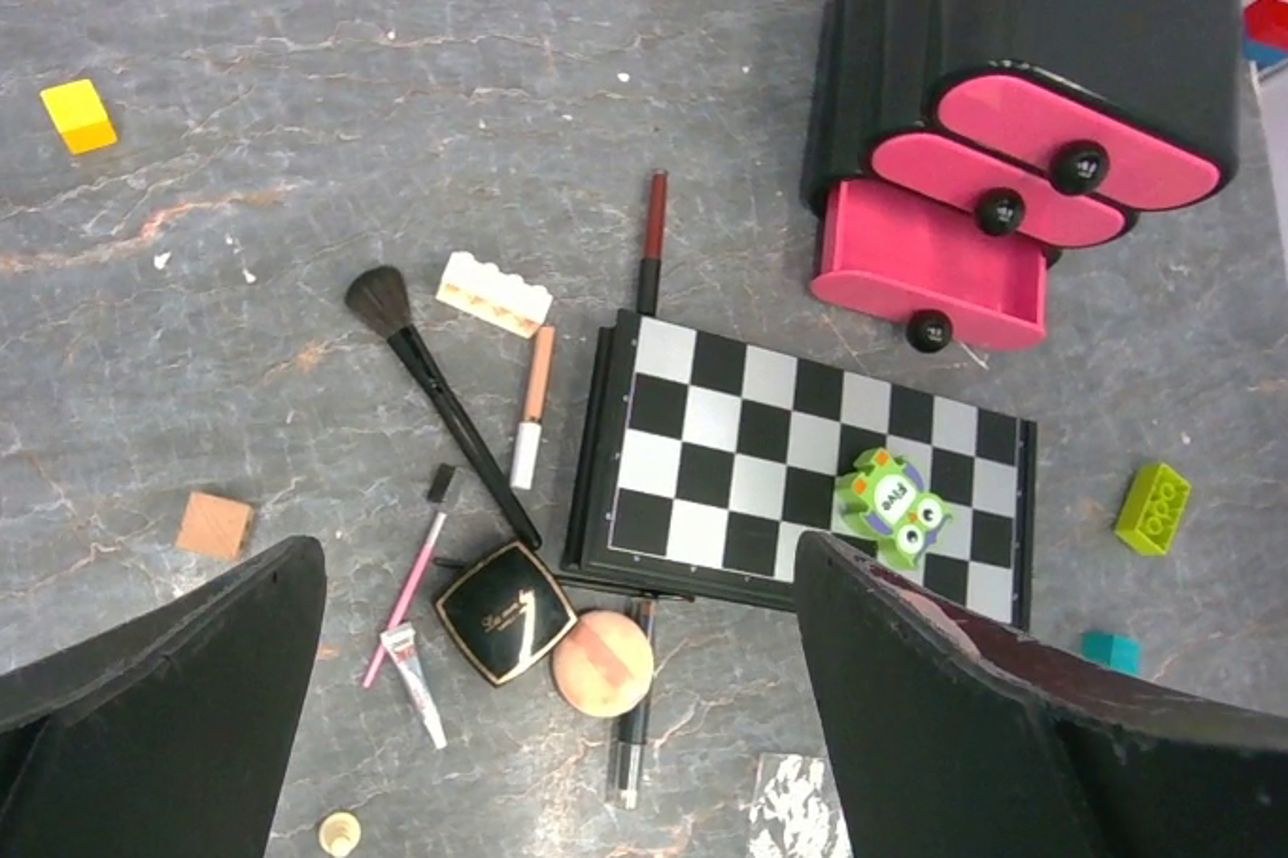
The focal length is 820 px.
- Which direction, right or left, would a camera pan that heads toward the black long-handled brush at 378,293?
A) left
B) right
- A
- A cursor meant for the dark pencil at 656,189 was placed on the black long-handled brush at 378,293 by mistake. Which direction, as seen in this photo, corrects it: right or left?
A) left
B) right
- B
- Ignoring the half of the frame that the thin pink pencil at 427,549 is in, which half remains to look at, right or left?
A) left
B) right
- B
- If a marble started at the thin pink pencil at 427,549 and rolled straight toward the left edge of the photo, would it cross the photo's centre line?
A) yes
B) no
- B
